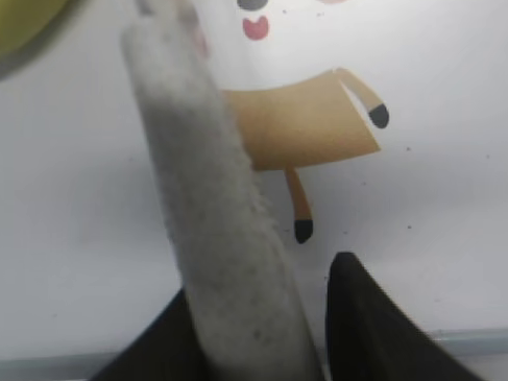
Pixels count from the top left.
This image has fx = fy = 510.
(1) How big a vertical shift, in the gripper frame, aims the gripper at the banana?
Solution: Up 64 millimeters
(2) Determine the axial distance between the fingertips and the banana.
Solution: 26 millimeters
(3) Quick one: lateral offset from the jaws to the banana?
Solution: Left 62 millimeters
